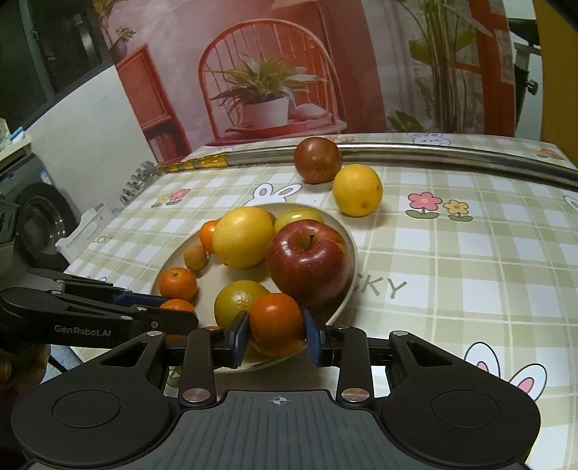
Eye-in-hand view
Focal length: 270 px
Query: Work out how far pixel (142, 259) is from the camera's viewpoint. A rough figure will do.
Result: Estimated at 34 centimeters.
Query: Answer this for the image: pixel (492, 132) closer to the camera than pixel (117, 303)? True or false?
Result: false
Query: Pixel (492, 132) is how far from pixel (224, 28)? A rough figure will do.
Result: It comes to 77 centimeters.
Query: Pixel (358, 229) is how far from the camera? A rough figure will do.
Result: It's roughly 27 centimeters from the lens.
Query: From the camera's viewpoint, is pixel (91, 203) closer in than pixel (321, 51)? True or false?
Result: false
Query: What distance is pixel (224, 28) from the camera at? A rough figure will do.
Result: Somewhere near 54 centimeters.
